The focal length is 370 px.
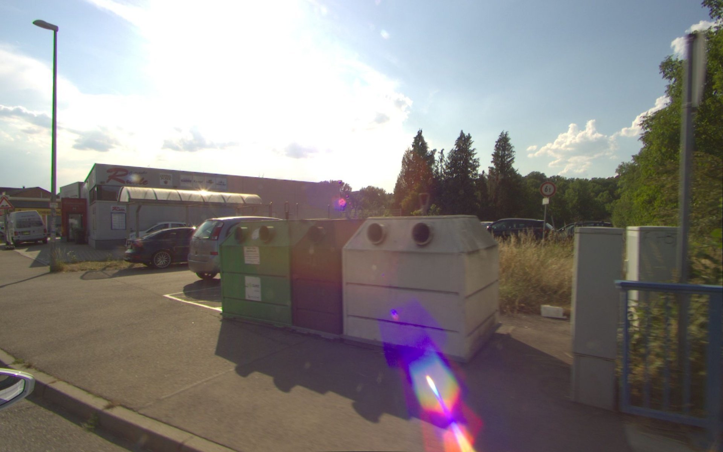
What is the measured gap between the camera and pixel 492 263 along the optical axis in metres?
4.45

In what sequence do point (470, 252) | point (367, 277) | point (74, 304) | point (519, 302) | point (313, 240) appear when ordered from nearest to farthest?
point (470, 252) → point (367, 277) → point (313, 240) → point (519, 302) → point (74, 304)

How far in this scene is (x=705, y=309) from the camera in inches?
128

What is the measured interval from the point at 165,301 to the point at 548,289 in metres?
7.29

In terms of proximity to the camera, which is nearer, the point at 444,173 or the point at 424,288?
the point at 424,288

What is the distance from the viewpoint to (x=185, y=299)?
284 inches

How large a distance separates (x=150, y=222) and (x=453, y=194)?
93.7 ft

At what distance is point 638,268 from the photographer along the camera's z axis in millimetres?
4470

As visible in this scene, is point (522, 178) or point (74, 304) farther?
point (522, 178)

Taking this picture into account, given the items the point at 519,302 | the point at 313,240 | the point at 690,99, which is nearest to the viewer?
the point at 690,99

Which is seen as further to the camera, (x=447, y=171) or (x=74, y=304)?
(x=447, y=171)

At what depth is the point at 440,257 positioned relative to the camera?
377 centimetres

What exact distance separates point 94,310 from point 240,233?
3.13m

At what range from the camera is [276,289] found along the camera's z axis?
5.06 m

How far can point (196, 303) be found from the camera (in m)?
6.84

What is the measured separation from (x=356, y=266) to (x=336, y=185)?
27.5m

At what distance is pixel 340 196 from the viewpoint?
3183cm

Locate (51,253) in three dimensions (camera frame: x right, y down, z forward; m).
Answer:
(-16.69, 1.07, 19.89)

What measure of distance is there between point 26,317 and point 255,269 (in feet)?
13.2

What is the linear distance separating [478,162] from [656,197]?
22.8 meters

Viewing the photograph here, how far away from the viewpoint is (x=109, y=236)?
2143 centimetres

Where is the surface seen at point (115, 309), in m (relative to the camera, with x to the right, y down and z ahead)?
(-4.34, 1.29, 6.50)

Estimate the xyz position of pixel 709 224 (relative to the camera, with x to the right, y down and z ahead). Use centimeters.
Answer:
(711, -17, 757)
